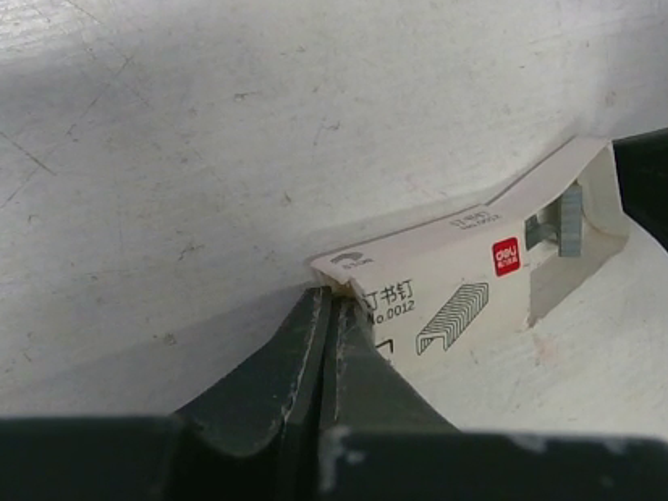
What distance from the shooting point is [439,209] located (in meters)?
0.16

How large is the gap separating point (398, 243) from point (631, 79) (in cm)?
9.5

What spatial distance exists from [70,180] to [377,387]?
74 millimetres

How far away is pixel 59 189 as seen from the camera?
4.84 inches

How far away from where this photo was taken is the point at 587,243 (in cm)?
18.0

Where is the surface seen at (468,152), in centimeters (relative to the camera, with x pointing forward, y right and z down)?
(16.4, 3.5, -2.5)

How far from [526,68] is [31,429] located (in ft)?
0.53

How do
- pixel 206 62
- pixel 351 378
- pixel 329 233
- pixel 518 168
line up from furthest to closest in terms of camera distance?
pixel 518 168 > pixel 329 233 > pixel 206 62 > pixel 351 378

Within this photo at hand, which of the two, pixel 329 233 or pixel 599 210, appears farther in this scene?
pixel 599 210

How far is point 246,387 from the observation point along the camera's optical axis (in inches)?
3.53

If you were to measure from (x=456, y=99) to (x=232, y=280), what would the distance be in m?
0.07

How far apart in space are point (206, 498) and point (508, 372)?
15.6cm

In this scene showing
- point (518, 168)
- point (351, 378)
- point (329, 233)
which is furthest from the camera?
point (518, 168)

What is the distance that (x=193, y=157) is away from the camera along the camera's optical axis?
0.13m

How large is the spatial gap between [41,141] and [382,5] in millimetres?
79

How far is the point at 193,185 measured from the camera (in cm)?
13.4

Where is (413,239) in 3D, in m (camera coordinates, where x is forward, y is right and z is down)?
(0.151, 0.019, -0.003)

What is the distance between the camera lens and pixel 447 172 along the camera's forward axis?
16.2 cm

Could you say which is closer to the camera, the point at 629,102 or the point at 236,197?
the point at 236,197

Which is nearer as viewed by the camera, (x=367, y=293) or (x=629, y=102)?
(x=367, y=293)

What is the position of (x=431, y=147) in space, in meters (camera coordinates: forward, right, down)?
(0.158, 0.024, -0.026)

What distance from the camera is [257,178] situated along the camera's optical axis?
0.459 ft

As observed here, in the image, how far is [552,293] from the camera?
0.18 m
